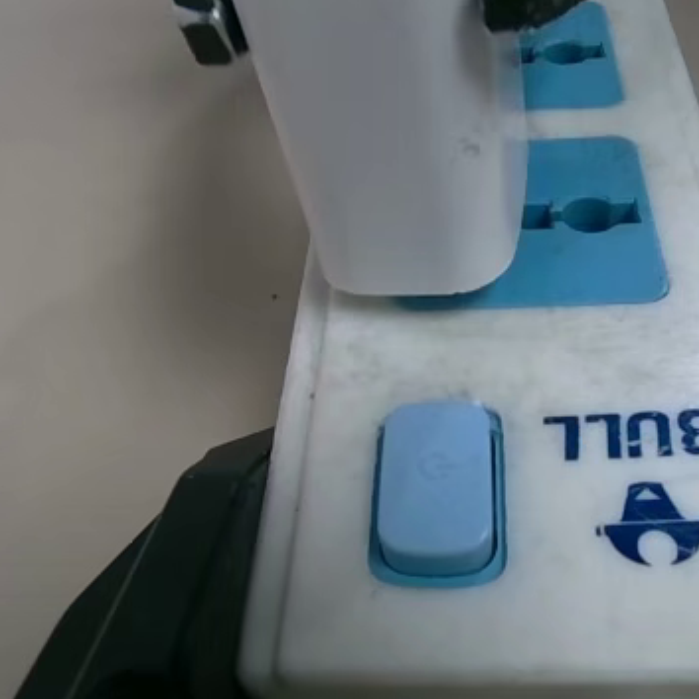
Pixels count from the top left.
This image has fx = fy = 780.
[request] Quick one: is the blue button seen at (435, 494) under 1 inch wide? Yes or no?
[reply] Yes
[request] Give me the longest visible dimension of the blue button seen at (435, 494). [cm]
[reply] Best guess, 1.8 centimetres.
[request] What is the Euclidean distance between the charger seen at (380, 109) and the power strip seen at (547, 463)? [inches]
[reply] Looks like 1.5 inches.
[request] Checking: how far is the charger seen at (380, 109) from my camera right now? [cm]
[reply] It's roughly 6.8 centimetres from the lens.
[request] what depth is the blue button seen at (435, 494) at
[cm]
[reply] About 7.3 centimetres from the camera.
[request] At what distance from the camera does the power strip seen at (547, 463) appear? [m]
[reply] Roughly 0.078 metres from the viewpoint.
